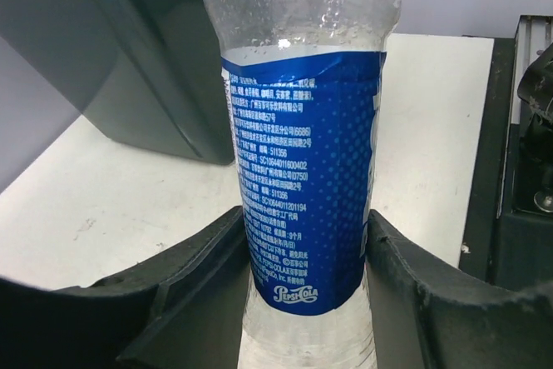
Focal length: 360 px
- What distance lies between the blue-labelled bottle and the tips of the gripper?
- 8.3cm
